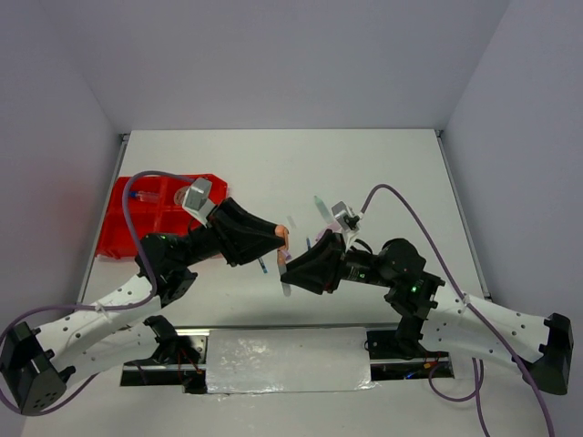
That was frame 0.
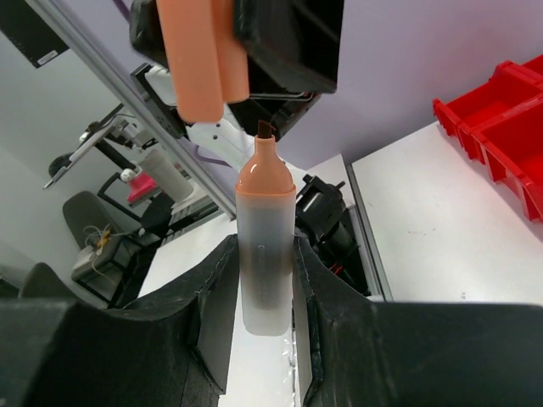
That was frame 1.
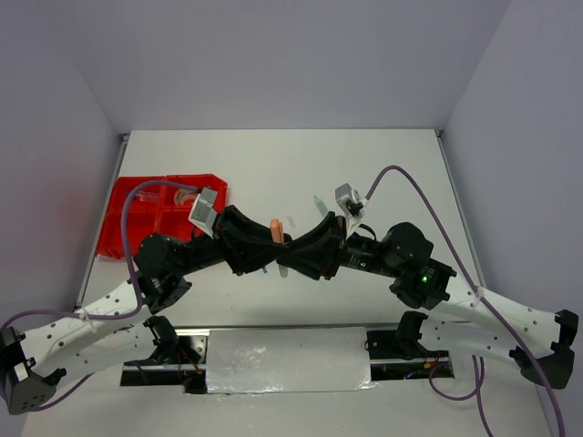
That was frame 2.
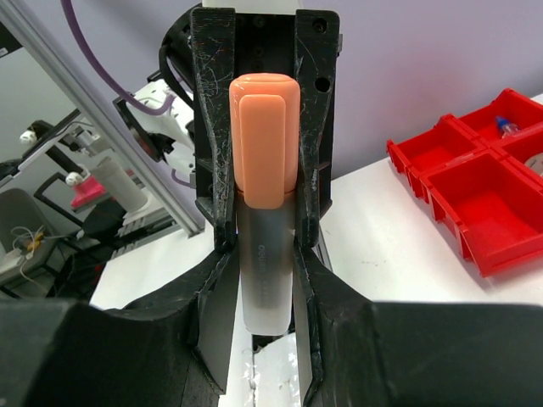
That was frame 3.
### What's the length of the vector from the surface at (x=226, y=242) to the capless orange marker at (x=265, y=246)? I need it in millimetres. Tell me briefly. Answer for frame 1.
It comes to 16 millimeters.

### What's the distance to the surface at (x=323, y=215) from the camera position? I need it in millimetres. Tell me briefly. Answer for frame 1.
Approximately 466 millimeters.

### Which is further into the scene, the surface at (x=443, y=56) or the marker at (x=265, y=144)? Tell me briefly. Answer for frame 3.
Looks like the surface at (x=443, y=56).

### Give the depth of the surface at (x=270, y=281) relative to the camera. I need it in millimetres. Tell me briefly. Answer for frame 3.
I'd estimate 143 millimeters.

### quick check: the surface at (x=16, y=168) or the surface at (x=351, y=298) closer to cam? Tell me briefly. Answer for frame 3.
The surface at (x=351, y=298) is nearer the lens.

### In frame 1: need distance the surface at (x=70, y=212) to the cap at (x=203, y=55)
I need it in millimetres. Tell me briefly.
Roughly 2868 millimeters.

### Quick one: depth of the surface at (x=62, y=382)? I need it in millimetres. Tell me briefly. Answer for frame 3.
Maybe 33 millimeters.

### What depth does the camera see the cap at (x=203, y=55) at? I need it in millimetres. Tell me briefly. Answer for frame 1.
The camera is 88 millimeters from the cap at (x=203, y=55).

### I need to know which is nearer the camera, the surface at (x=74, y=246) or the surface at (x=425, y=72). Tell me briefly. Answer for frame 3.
That would be the surface at (x=425, y=72).

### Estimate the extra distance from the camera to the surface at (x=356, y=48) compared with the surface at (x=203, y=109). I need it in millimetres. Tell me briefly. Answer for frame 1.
545 millimeters more distance.

